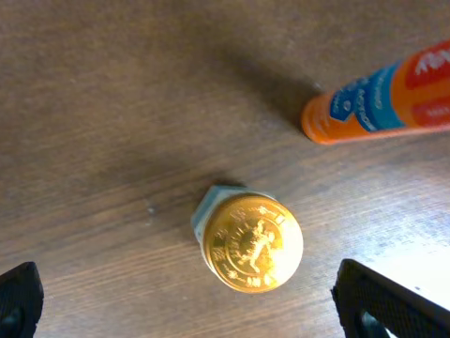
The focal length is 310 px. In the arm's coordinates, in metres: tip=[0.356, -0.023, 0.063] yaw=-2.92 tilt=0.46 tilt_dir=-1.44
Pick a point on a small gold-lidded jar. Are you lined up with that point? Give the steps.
Small gold-lidded jar: at (247, 230)
Spot straight below the gripper: (183, 231)
Gap right in the picture ≈ 0.024 m
Gap up in the picture ≈ 0.010 m
Picture right, in the arm's axes = (cos(yaw), sin(yaw)) = (cos(-2.92), sin(-2.92)) = (-0.976, -0.220)
Picture up, in the arm's axes = (-sin(yaw), cos(yaw)) = (0.220, -0.976)
Move = gap right · picture right + gap up · picture up = 0.024 · (-0.976, -0.220) + 0.010 · (0.220, -0.976) = (-0.021, -0.015) m
Goal = tip + move = (0.356, -0.023) + (-0.021, -0.015) = (0.335, -0.038) m
Length of the move = √((-0.021)² + (-0.015)²) = 0.026 m
Lined up (within 0.02 m)? 0.026 ≥ 0.02, so no
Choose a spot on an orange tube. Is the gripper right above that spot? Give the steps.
Orange tube: at (425, 95)
Spot straight below the gripper: (183, 231)
Gap right in the picture ≈ 0.070 m
Gap up in the picture ≈ 0.056 m
Picture right, in the arm's axes = (cos(yaw), sin(yaw)) = (cos(-2.92), sin(-2.92)) = (-0.976, -0.220)
Picture up, in the arm's axes = (-sin(yaw), cos(yaw)) = (0.220, -0.976)
Move = gap right · picture right + gap up · picture up = 0.070 · (-0.976, -0.220) + 0.056 · (0.220, -0.976) = (-0.056, -0.070) m
Goal = tip + move = (0.356, -0.023) + (-0.056, -0.070) = (0.300, -0.093) m
Length of the move = √((-0.056)² + (-0.070)²) = 0.090 m
Lined up (within 0.02 m)? 0.090 ≥ 0.02, so no
